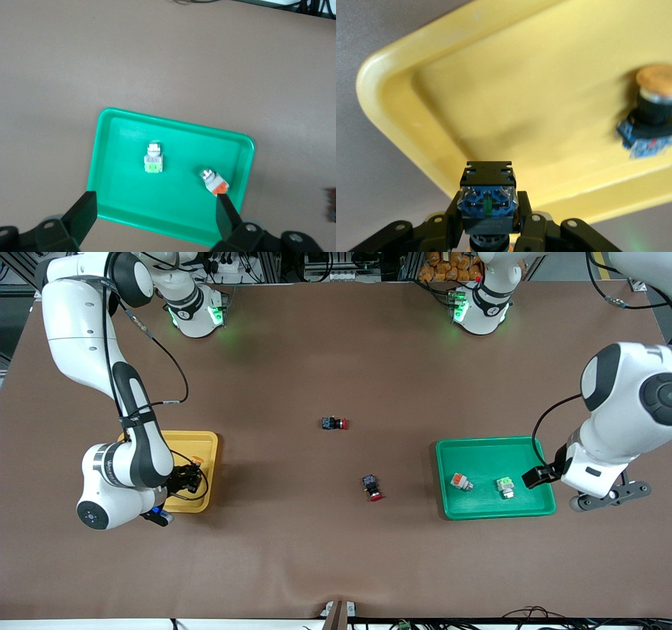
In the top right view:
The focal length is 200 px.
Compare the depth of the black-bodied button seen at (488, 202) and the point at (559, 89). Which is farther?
the point at (559, 89)
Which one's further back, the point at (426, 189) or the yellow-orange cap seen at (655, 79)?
the point at (426, 189)
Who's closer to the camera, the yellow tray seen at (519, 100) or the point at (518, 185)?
the yellow tray seen at (519, 100)
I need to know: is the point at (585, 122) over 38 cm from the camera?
no
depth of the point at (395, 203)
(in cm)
23.9 cm
